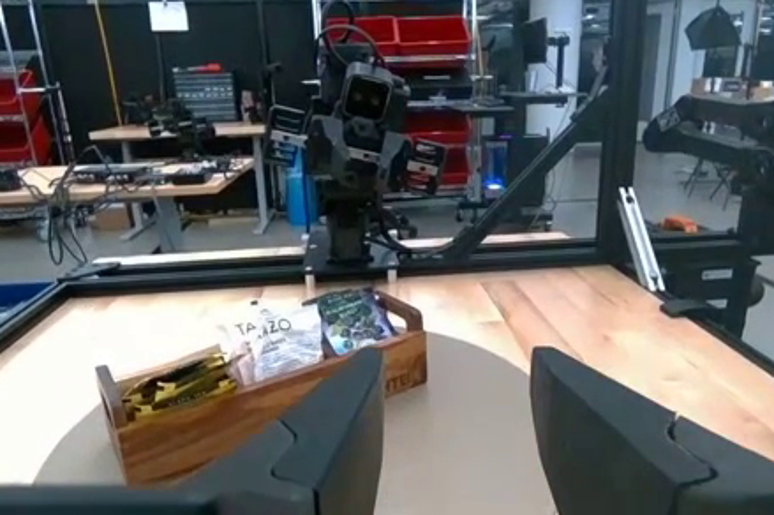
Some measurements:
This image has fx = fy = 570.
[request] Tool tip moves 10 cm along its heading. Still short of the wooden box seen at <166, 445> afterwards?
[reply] Yes
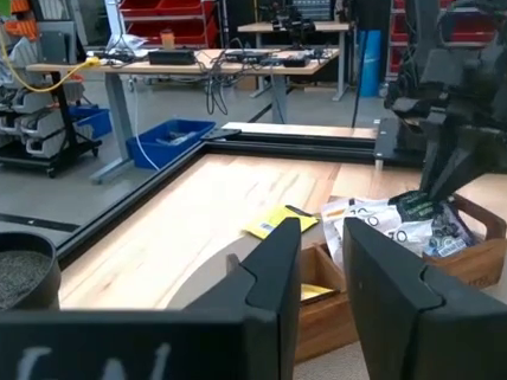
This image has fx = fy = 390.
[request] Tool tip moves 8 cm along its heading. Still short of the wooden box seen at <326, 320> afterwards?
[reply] Yes
